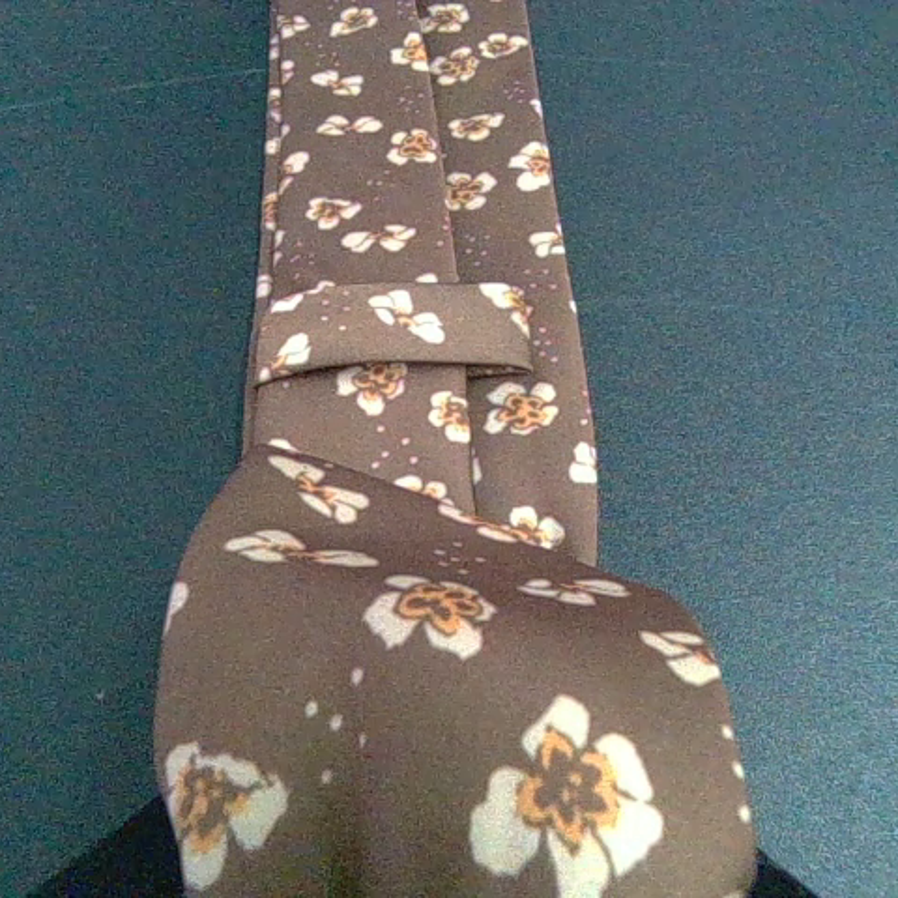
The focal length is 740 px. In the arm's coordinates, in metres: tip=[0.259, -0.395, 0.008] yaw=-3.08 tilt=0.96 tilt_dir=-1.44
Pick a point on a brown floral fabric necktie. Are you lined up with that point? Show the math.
Brown floral fabric necktie: pixel (416, 702)
Spot straight below the gripper: (428, 708)
Offset right in the image ≈ 0.003 m
Offset up in the image ≈ -0.006 m
Image right, in the arm's axes = (cos(yaw), sin(yaw)) = (cos(-3.08), sin(-3.08)) = (-0.998, -0.062)
Image up, in the arm's axes = (-sin(yaw), cos(yaw)) = (0.062, -0.998)
Move = offset right × image right + offset up × image up = 0.003 × (-0.998, -0.062) + (-0.006) × (0.062, -0.998) = (-0.003, 0.006) m
Goal = tip + move = (0.259, -0.395) + (-0.003, 0.006) = (0.256, -0.389) m
Length of the move = √((-0.003)² + 0.006²) = 0.007 m
Lined up (within 0.02 m)? 0.007 < 0.02, so yes
